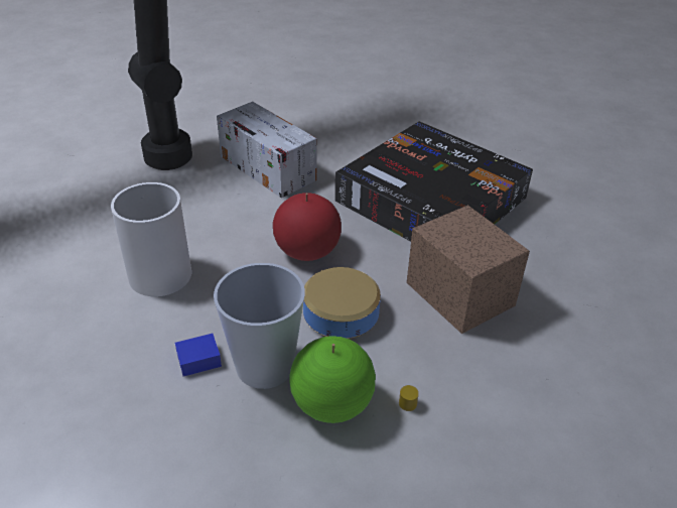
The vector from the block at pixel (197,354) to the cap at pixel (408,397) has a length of 21.6 cm.
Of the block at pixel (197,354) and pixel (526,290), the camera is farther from pixel (526,290).
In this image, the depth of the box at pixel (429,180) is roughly 88.7 cm.
